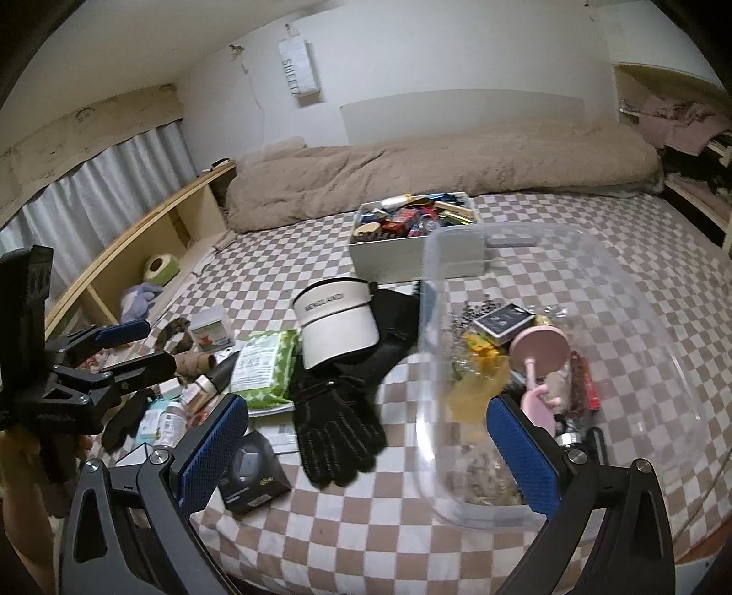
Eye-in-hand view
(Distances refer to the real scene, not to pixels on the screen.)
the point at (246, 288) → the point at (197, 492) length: 79.8 centimeters
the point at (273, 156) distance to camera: 102.1 centimeters
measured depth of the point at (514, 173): 78.3 centimeters
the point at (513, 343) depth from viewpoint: 37.1 centimeters
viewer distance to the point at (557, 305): 46.8 centimeters
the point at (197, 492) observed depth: 6.2 centimeters
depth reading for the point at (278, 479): 32.1 centimeters
